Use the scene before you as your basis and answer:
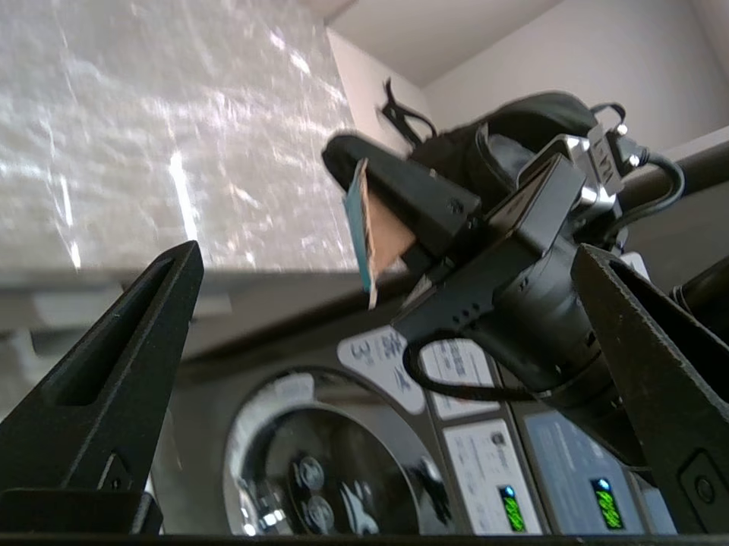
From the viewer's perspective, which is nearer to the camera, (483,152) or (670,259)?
(670,259)

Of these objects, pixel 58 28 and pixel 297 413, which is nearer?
pixel 58 28

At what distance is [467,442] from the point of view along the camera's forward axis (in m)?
0.792

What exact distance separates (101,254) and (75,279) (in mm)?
34

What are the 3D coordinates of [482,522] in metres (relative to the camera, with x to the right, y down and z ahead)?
(0.186, 0.397, 0.782)

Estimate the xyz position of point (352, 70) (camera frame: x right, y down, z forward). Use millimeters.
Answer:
(-28, -445, 1090)

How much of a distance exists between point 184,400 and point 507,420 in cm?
80.9

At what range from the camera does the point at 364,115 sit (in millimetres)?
1046

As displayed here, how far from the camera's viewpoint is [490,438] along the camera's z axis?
30.54 inches

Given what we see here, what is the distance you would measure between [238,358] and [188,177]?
605 millimetres

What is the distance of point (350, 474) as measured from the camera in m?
0.983

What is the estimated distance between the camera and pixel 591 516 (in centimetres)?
70.4

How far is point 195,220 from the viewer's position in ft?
1.844

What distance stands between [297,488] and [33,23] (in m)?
0.938

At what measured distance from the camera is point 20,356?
45.66 inches

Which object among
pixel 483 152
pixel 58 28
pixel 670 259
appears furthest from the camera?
pixel 483 152

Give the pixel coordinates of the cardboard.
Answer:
(385, 230)

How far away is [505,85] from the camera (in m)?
1.223
